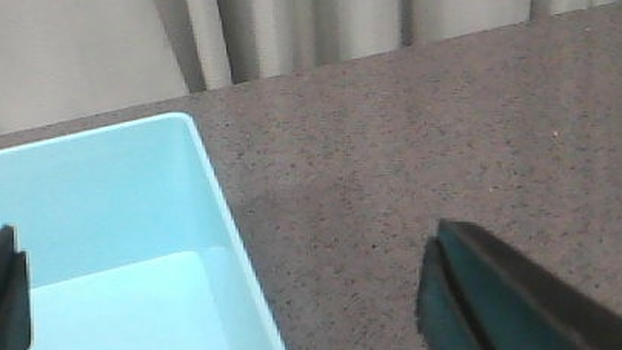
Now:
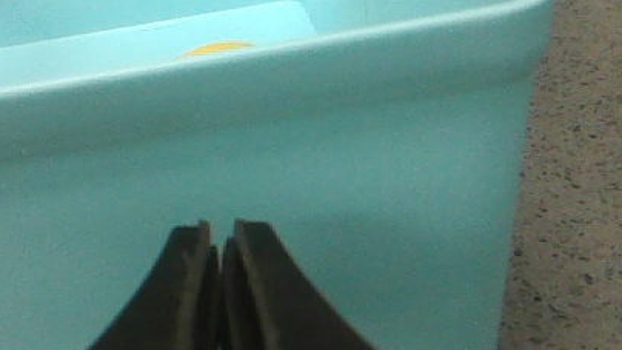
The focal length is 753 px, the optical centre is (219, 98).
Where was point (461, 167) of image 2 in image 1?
out of view
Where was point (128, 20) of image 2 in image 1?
[33, 279]
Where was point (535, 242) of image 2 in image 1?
out of view
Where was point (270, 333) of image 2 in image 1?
on the gripper
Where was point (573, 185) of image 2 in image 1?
out of view
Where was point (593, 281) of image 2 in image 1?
out of view
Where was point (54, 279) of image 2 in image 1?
out of view
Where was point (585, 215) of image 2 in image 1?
out of view
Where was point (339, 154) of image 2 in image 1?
out of view
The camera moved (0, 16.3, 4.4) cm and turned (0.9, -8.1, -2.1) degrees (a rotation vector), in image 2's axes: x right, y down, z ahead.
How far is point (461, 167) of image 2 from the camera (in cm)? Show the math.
Same point in image 1: out of view, so can't triangulate
Depth by eye ≈ 14.4 cm
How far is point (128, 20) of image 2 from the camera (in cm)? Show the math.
Same point in image 1: (33, 279)
Lens distortion: small
With the camera's turn undone = (33, 279) rotated by (-0.9, 8.1, 2.1) degrees = (136, 282)
Shift in y = 282 - 20 = 262 px
Pixels from centre = 282 - 98 = 184 px
Depth = (focal length * move down - pixels from centre * move ahead) / shift = (753 * 16.3 - 184 * 4.4) / 262 = (12273.9 - 809.6) / 262 = 11464.3 / 262 = 43.8 cm
